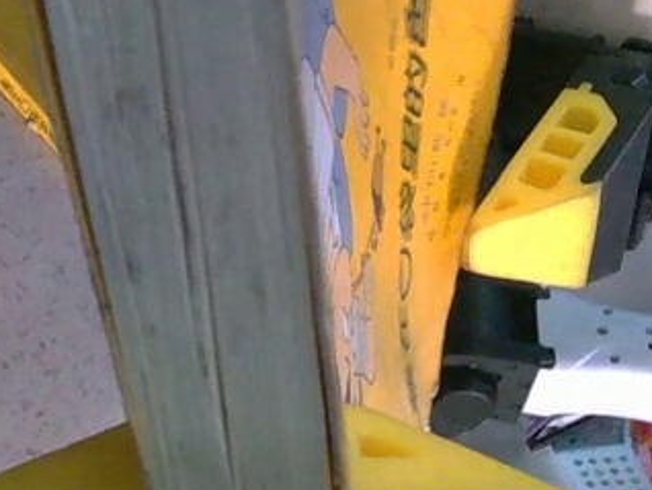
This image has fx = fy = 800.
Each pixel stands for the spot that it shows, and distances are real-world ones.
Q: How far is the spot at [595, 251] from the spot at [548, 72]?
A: 2.6 inches.
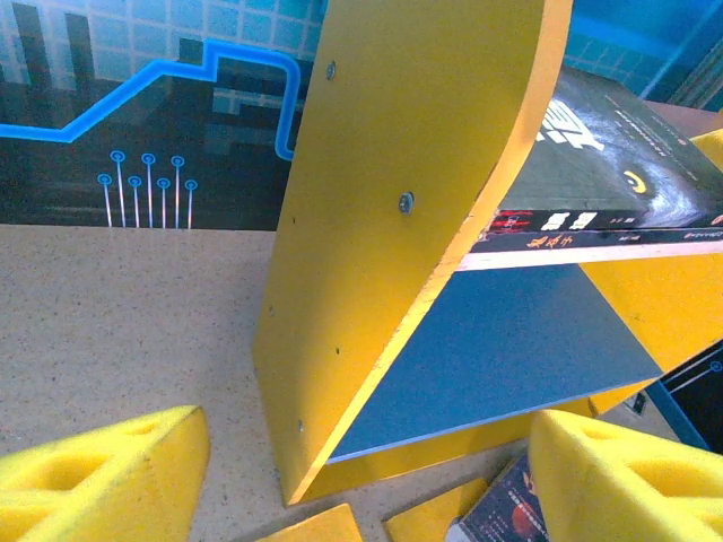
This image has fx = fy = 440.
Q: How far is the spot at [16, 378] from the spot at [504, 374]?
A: 21.3 inches.
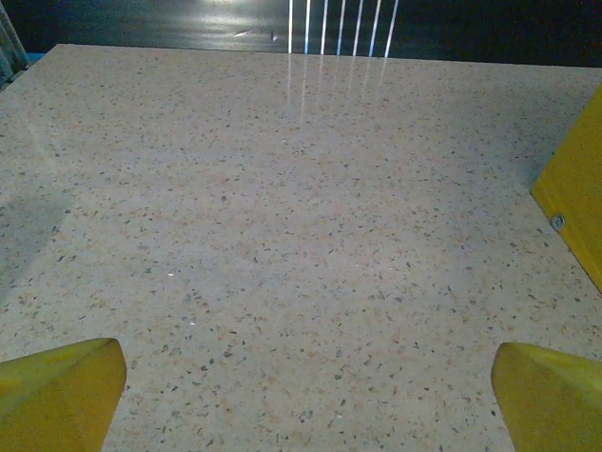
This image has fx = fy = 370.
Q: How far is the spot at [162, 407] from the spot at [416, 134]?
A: 10.7 inches.
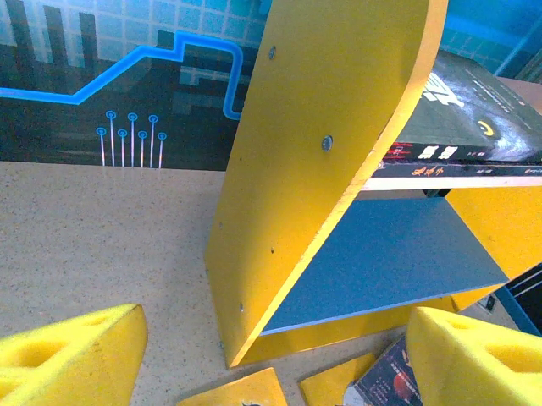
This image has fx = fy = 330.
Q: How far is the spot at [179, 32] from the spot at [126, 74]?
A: 4.6 inches.
